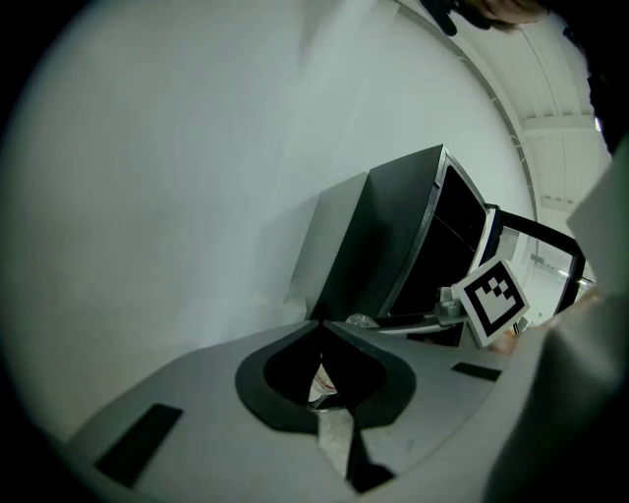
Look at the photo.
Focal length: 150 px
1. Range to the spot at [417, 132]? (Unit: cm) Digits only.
56.1
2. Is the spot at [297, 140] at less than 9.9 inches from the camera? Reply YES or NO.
NO
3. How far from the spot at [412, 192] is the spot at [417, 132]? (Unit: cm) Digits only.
58.0
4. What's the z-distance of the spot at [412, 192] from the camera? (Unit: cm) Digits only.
33.2
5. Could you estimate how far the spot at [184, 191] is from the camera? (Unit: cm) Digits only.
37.1
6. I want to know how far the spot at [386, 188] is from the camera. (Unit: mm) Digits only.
445
